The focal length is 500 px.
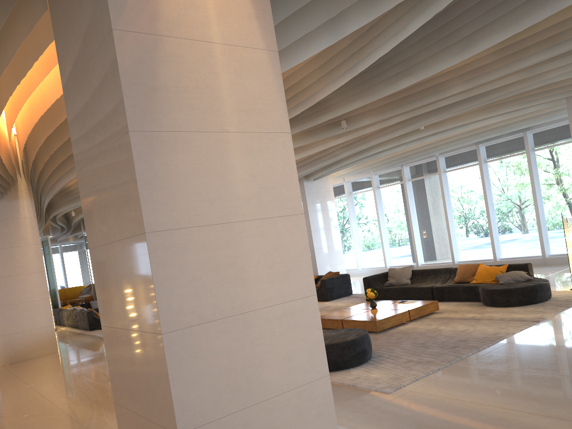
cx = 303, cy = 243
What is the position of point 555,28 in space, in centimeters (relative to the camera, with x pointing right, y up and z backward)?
(307, 261, -602)

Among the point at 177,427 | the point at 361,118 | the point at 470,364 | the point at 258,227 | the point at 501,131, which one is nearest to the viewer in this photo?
the point at 177,427

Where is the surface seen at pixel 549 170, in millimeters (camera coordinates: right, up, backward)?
(6313, 1858, -12701)

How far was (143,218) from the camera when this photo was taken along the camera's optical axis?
3.01 metres

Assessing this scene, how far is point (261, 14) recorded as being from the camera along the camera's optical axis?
3.71 m

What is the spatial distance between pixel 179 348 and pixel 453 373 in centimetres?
337

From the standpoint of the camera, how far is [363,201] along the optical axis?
17932mm

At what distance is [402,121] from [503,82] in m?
2.59

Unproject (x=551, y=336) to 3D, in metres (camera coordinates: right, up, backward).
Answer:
(3.08, -1.16, -6.16)

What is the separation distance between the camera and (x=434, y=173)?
15.4 meters

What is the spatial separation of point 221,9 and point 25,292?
32.1 feet

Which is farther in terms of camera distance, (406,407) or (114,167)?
(406,407)

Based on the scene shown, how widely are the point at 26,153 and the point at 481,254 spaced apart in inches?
469

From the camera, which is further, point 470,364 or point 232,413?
point 470,364

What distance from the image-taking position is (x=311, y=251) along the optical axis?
1637 centimetres

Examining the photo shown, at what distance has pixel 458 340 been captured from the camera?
662cm

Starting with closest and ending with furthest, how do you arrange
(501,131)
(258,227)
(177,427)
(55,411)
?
(177,427) < (258,227) < (55,411) < (501,131)

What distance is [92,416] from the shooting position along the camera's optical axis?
587 cm

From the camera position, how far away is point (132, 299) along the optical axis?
334 cm

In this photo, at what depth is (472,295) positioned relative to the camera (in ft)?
30.2

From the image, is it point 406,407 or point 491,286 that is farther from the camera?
point 491,286

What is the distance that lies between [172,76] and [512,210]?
12.3m

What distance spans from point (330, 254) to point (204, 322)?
13.6 m
